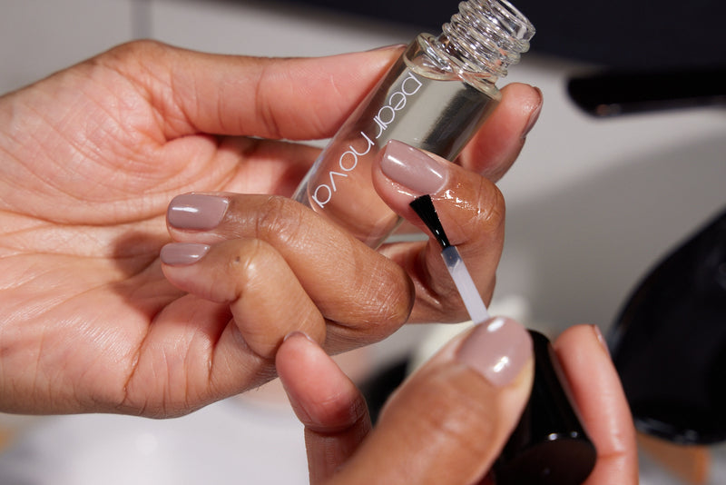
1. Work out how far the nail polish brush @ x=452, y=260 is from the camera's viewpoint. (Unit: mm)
197 mm
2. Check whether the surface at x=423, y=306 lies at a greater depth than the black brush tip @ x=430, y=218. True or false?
true
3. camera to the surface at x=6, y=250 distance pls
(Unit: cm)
23.3 cm
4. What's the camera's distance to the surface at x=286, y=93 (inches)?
9.3 in
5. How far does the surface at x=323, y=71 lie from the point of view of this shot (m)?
0.235 m
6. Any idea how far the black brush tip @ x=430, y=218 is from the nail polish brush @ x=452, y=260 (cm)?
1.1 cm
